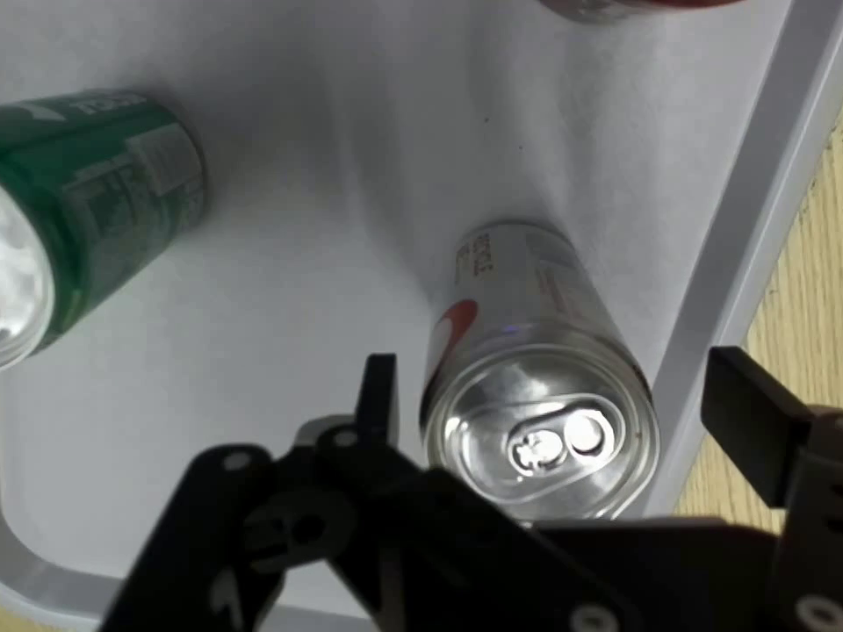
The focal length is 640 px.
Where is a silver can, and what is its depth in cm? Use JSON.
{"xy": [542, 377], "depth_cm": 14.4}
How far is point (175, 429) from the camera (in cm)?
27.2
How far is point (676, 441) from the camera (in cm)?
25.4
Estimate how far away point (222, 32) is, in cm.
21.3
